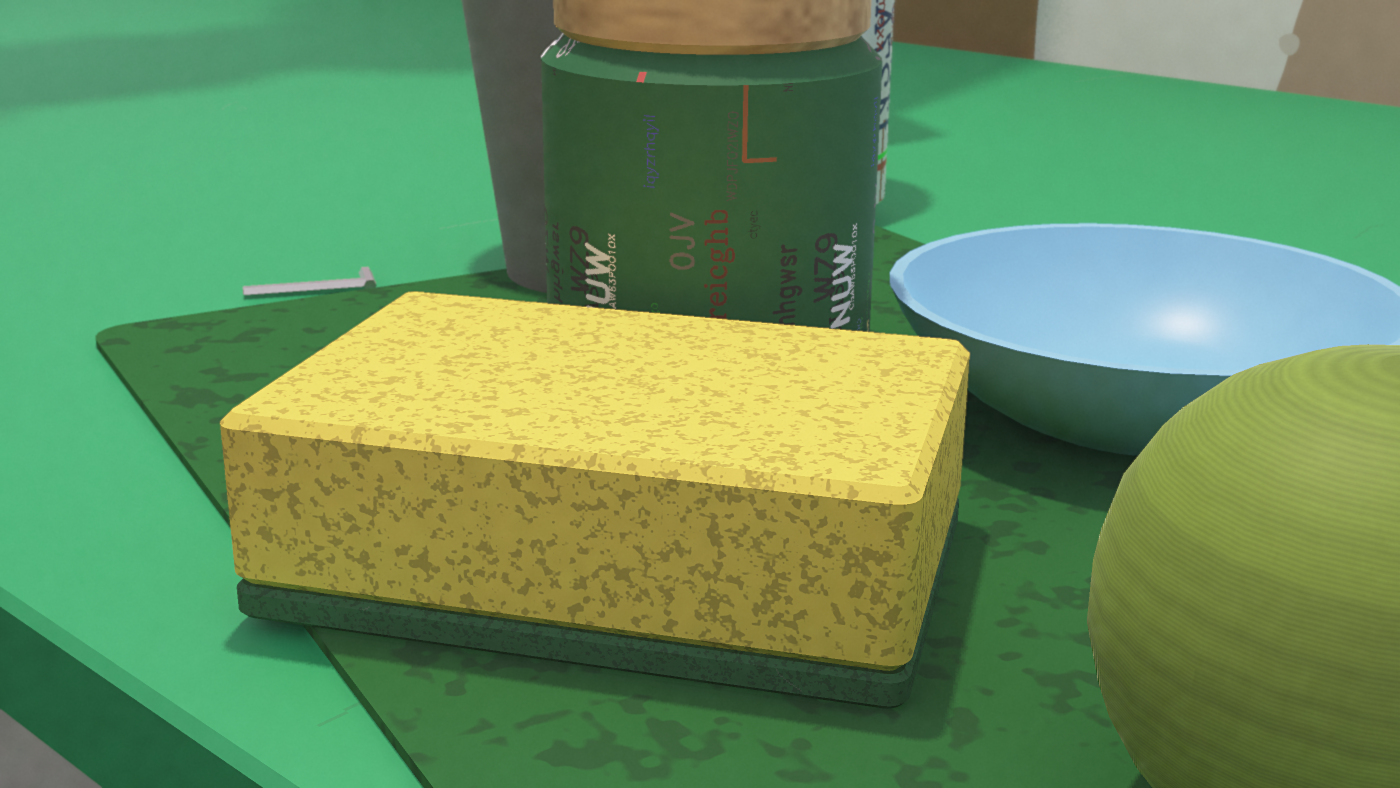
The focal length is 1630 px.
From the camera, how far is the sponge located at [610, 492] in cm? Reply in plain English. Approximately 24.7 cm.
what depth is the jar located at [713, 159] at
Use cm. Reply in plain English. Depth: 31.1 cm.
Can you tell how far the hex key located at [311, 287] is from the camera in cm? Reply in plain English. 45.5 cm.
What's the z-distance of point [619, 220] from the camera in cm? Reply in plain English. Its depth is about 32.1 cm.
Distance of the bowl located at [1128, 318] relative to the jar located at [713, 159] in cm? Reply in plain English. I'd say 13.9 cm.
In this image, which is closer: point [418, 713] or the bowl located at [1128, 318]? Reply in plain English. I'd say point [418, 713].
